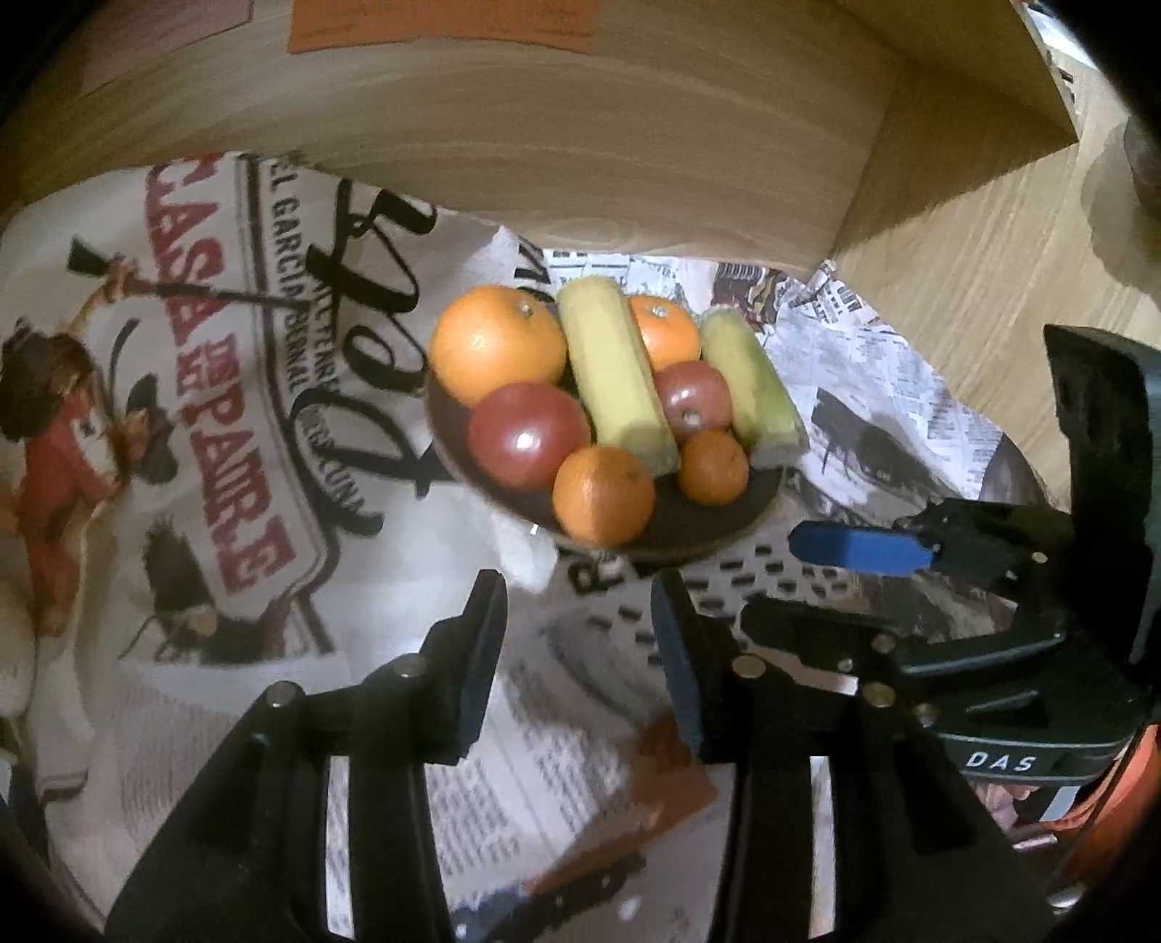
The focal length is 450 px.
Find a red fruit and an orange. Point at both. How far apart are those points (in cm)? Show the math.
Red fruit: at (526, 427), depth ~ 16.6 cm
Orange: at (493, 339), depth ~ 18.5 cm
Difference in the image plane ~ 4.4 cm
Depth difference = 18.5 - 16.6 = 1.9 cm
Total distance = sqrt(difference in the image plane**2 + depth difference**2) = sqrt(4.4**2 + 1.9**2) = 4.8 cm
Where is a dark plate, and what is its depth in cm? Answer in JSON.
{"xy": [683, 528], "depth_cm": 18.5}
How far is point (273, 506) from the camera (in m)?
0.167
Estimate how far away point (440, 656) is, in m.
0.079
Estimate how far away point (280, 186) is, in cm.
13.5
